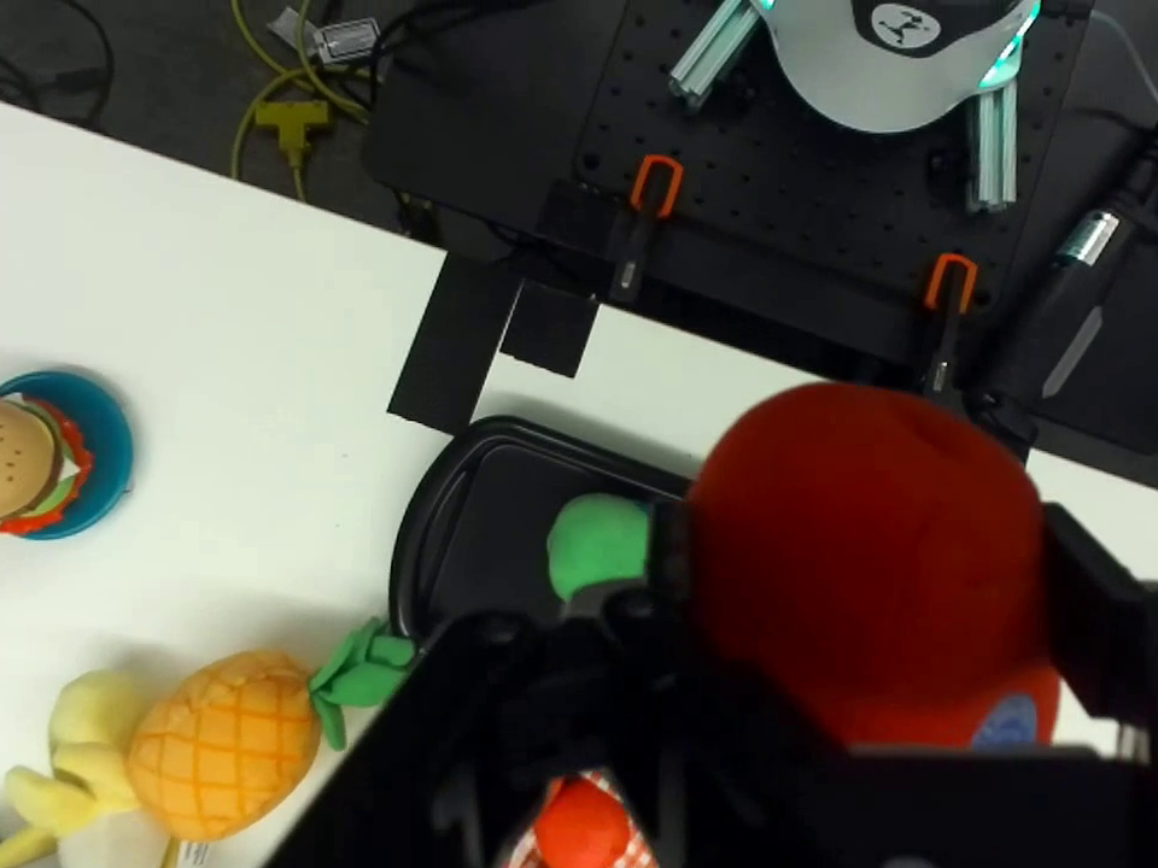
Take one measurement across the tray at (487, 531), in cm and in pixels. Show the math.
Actual span ≈ 15.6 cm
Edges: (393, 631), (589, 445)
Apparent span = √((589 − 393)² + (631 − 445)²) = 270 px
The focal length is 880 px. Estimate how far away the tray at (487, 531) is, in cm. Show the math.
Depth = focal length × actual span ÷ apparent span = 880 × 15.6 ÷ 270 = 50.8 cm
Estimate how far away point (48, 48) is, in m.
1.320
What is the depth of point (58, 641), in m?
0.528
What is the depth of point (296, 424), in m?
0.542
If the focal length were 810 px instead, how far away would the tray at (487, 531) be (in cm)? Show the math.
Depth = focal length × actual span ÷ apparent span = 810 × 15.6 ÷ 270 = 46.8 cm
